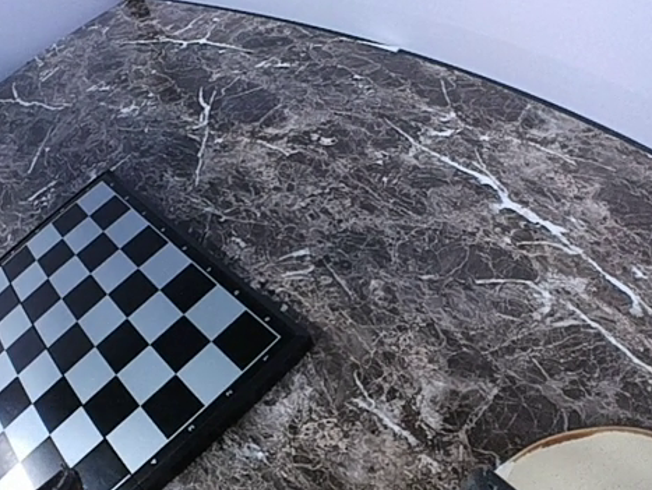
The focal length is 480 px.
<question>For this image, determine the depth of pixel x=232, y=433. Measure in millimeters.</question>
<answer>Maybe 277 mm.</answer>
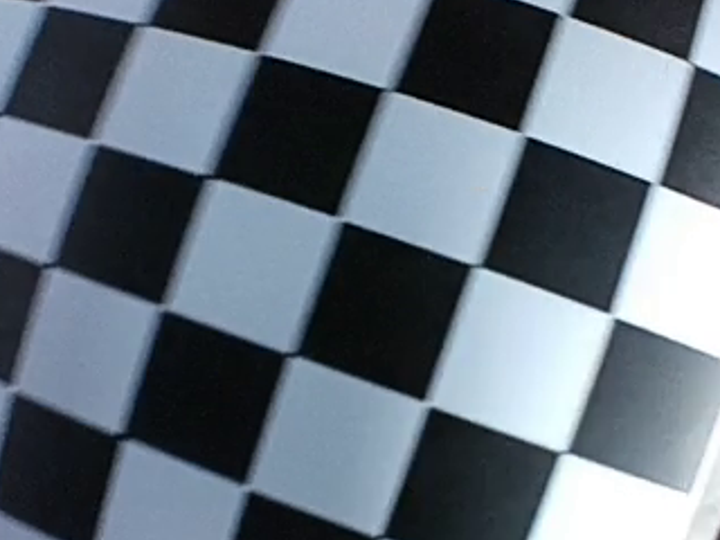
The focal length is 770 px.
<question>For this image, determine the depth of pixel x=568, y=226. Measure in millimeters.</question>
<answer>Maybe 164 mm.</answer>
